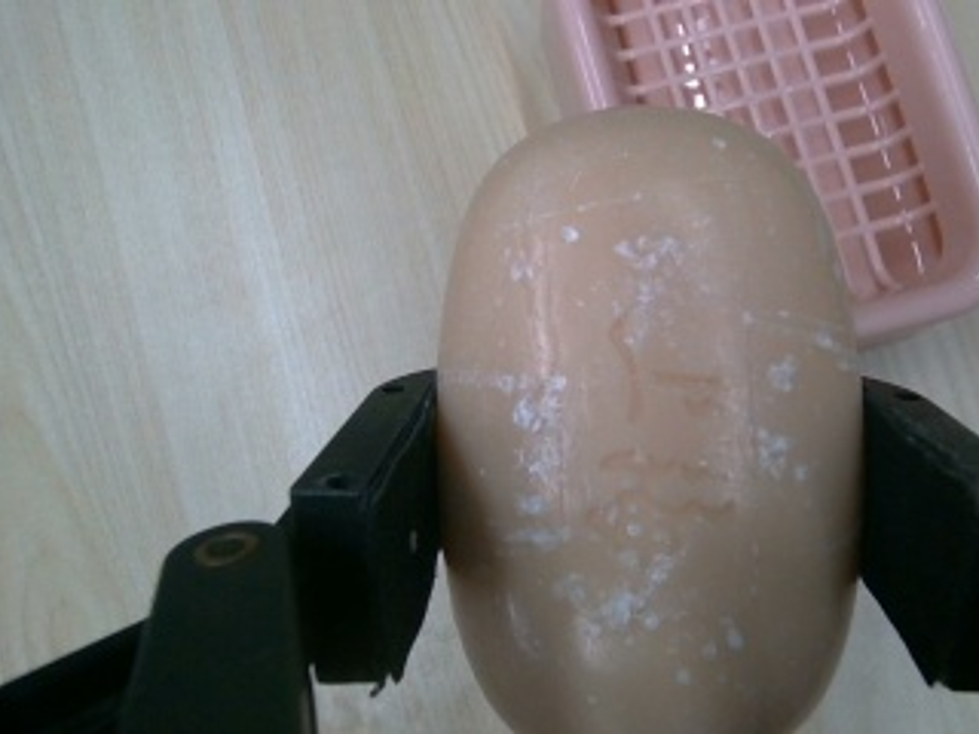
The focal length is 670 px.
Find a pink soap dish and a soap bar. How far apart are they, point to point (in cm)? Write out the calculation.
Pink soap dish: at (833, 71), depth ≈ 16.1 cm
Soap bar: at (650, 423), depth ≈ 6.9 cm
Difference across the image ≈ 9.5 cm
Depth difference = 16.1 - 6.9 = 9.2 cm
Total distance = sqrt(difference across the image^2 + depth difference^2) = sqrt(9.5^2 + 9.2^2) = 13.2 cm
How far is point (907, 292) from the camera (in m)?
0.15
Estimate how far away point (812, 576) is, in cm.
7.3
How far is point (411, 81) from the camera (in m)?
0.18
